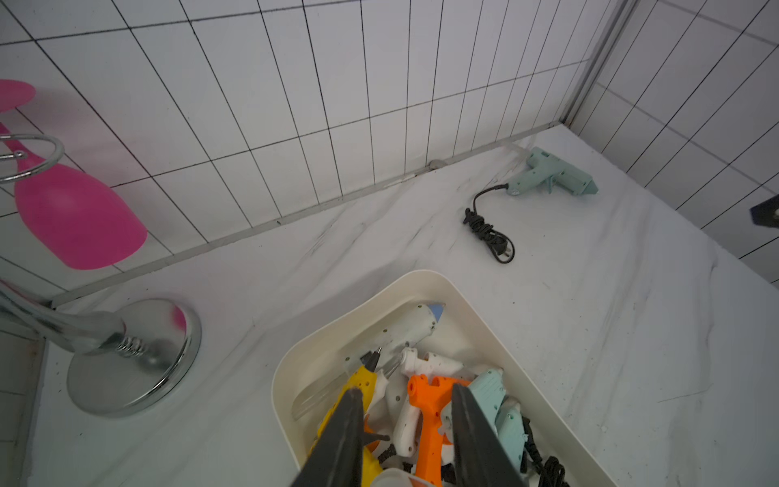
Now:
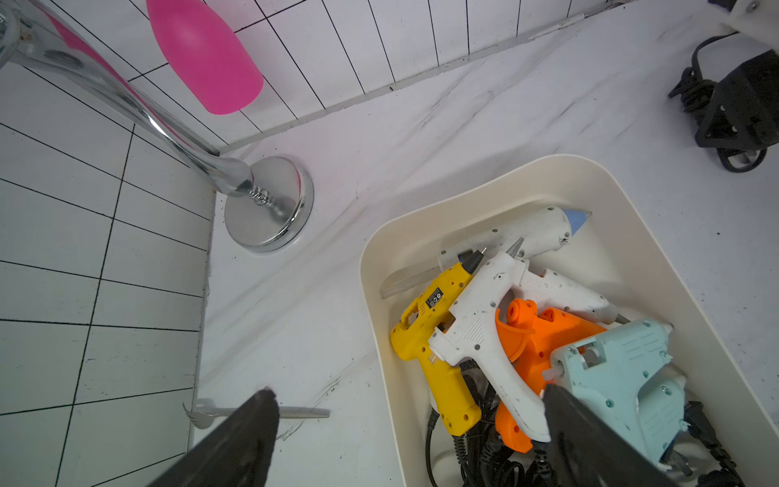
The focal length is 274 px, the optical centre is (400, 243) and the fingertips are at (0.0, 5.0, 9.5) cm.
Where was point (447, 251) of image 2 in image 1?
[350, 357]
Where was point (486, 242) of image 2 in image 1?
[380, 342]
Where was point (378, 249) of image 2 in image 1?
[287, 372]
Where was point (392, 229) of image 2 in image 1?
[299, 350]
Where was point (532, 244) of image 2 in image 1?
[413, 336]
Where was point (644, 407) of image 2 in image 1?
[501, 433]
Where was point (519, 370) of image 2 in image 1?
[424, 435]
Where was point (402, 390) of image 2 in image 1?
out of view
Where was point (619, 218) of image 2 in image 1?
[459, 305]
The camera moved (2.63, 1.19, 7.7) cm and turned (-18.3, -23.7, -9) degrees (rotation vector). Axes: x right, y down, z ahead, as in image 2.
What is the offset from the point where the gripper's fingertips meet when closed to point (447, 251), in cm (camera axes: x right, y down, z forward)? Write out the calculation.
In image 1: (350, 357)
Lens distortion: small, but non-square pixels can throw off triangulation
Depth by eye ≈ 30.0 cm
Right of the camera = (x − centre x) × depth / focal length = (447 − 400) × 30.0 / 274 = 5.1 cm
Down from the camera = (y − centre y) × depth / focal length = (251 − 243) × 30.0 / 274 = 0.9 cm
Offset = (right, down, depth) − fingertips = (5.1, 0.9, 30.0) − (0.0, 5.0, 9.5) = (5.1, -4.1, 20.5) cm
Between the fingers? no
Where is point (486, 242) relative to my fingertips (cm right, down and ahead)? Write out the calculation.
In image 1: (380, 342)
Lens distortion: small, but non-square pixels can throw off triangulation
Depth by eye ≈ 28.6 cm
Right of the camera = (x − centre x) × depth / focal length = (486 − 400) × 28.6 / 274 = 9.0 cm
Down from the camera = (y − centre y) × depth / focal length = (242 − 243) × 28.6 / 274 = -0.1 cm
Offset = (right, down, depth) − fingertips = (9.0, -0.1, 28.6) − (0.0, 5.0, 9.5) = (9.0, -5.1, 19.1) cm
Between the fingers? no
